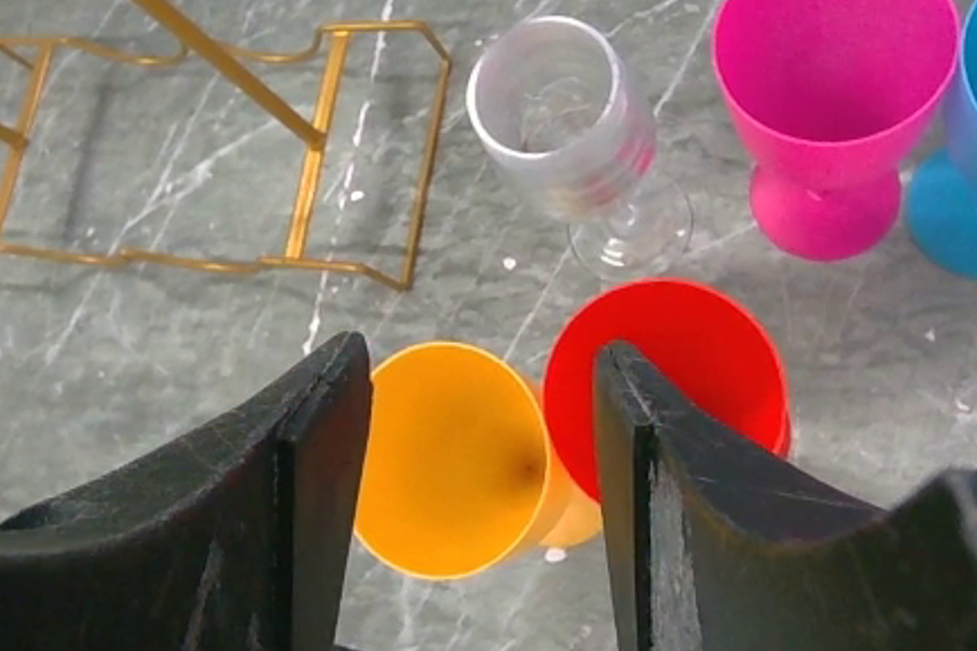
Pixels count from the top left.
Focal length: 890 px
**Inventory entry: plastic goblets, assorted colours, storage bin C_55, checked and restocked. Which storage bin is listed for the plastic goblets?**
The plastic goblets are listed in storage bin C_55.

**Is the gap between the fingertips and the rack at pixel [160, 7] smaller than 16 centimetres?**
No

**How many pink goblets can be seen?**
There is one pink goblet.

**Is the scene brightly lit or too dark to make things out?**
It is lit well enough to make out the objects and their colours clearly.

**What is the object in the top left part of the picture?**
A gold-coloured wire rack

